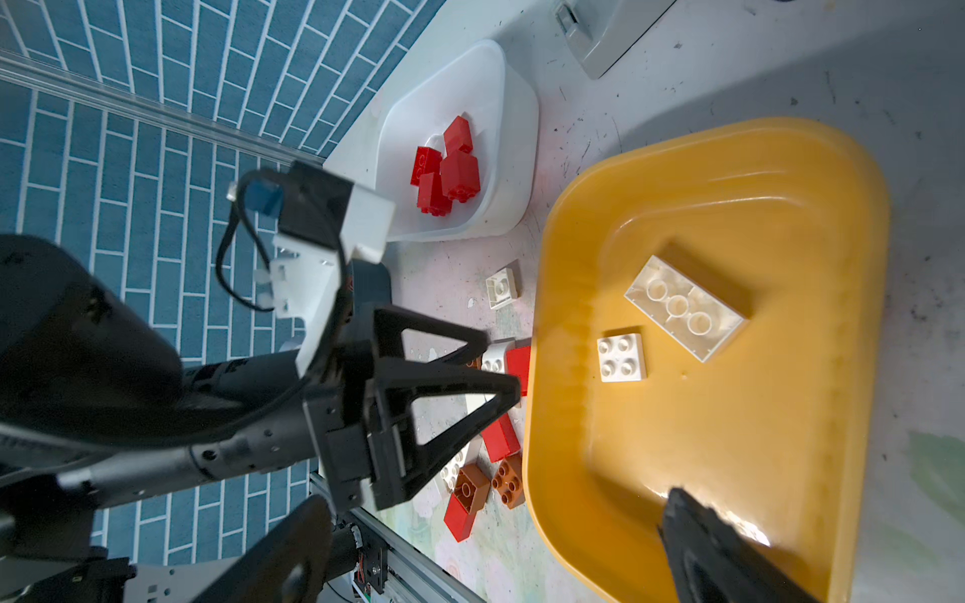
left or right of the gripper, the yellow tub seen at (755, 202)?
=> Confirmed: right.
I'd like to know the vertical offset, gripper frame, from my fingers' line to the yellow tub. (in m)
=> 0.052 metres up in the wrist view.
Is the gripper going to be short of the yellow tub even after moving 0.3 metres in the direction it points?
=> no
